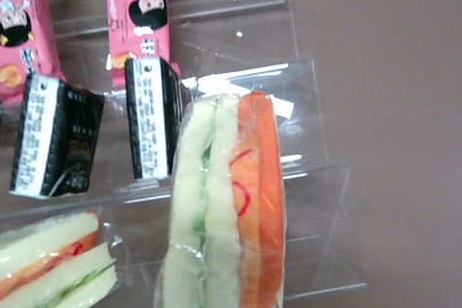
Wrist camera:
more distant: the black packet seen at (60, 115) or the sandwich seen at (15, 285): black packet
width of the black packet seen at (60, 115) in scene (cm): 5.1
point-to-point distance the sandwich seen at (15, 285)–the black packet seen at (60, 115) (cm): 10.1
